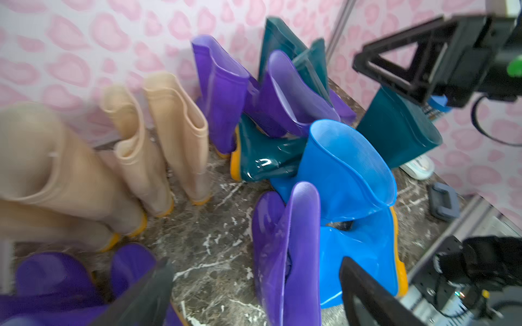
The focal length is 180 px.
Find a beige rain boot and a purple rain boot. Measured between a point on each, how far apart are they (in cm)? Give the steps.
Beige rain boot: pixel (51, 226), depth ≈ 25.3 cm
Purple rain boot: pixel (223, 76), depth ≈ 34.0 cm
Difference across the image ≈ 32.5 cm
Depth difference = 34.0 − 25.3 = 8.7 cm
Total distance = √(difference across the image² + depth difference²) = √(32.5² + 8.7²) = 33.6 cm
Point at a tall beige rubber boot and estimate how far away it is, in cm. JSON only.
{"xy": [162, 82], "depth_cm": 31.5}
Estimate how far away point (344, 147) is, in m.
0.318
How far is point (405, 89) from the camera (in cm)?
17.8
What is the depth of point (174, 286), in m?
0.389
